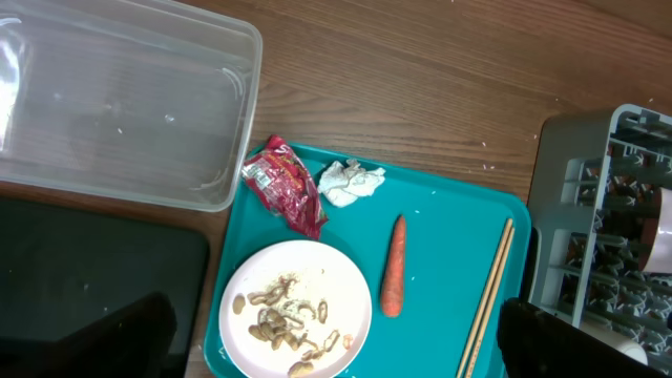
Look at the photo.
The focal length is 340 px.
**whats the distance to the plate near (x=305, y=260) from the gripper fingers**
around 34.0 cm

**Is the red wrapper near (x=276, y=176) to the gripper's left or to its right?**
left

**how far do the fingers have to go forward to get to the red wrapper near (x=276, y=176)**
around 30.1 cm

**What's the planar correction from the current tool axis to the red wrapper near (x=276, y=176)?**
left: 7.2 cm; down: 9.3 cm

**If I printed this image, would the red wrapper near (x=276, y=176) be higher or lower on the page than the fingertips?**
higher

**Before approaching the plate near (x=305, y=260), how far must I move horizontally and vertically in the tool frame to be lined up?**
left: 4.0 cm; down: 19.6 cm

